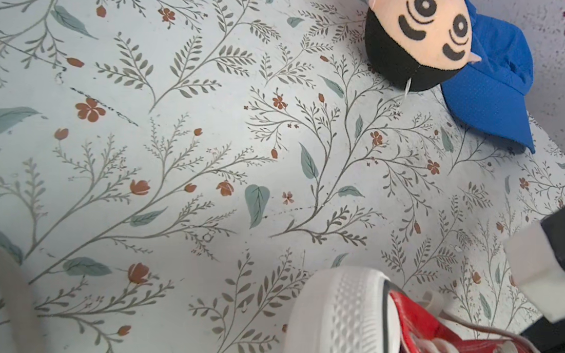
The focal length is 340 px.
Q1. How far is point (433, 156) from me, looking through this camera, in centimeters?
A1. 35.4 cm

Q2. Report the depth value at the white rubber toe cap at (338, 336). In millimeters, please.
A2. 76 mm

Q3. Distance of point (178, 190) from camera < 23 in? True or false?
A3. true

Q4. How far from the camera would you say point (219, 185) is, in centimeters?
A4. 26.1 cm

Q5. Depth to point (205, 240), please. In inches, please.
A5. 9.5 in

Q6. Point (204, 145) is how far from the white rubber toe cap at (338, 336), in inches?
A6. 8.4 in

